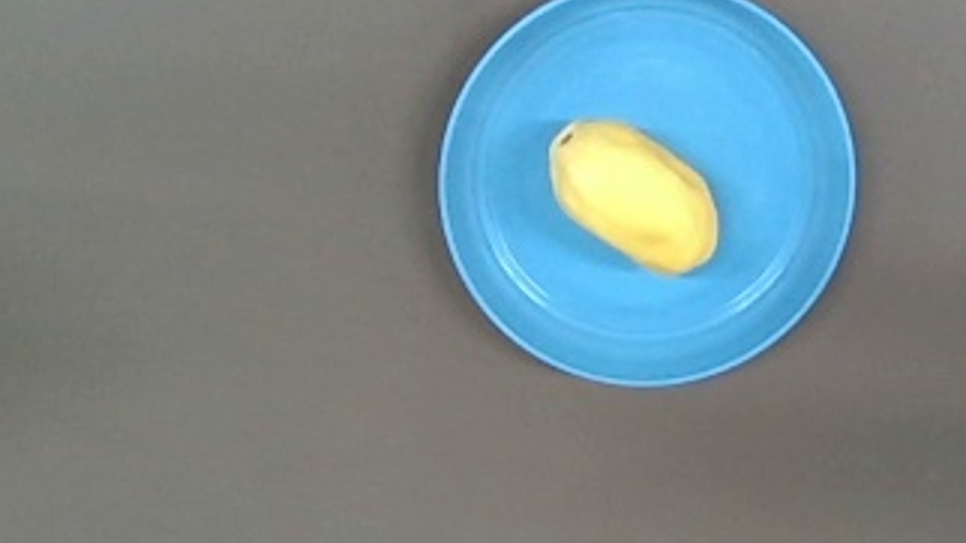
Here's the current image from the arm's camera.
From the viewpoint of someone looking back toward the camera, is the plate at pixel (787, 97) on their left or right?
left

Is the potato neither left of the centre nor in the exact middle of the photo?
yes

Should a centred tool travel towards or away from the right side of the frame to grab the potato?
towards

